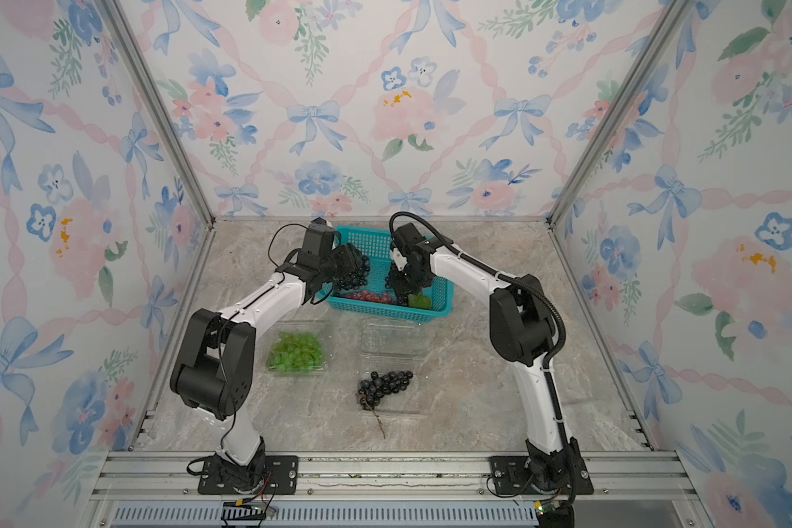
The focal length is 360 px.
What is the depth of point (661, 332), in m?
0.825
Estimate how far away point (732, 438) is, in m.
0.664
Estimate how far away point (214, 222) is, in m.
1.251
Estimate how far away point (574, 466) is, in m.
0.664
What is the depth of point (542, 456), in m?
0.660
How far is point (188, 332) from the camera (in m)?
0.493
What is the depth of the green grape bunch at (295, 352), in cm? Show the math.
Endpoints: (295, 331), (295, 373)
True size: about 9.7 cm
Size in pixels = 373 - 331 = 42 px
Depth = focal length * true size / size in pixels = 360 * 9.7 / 42 = 83.1 cm
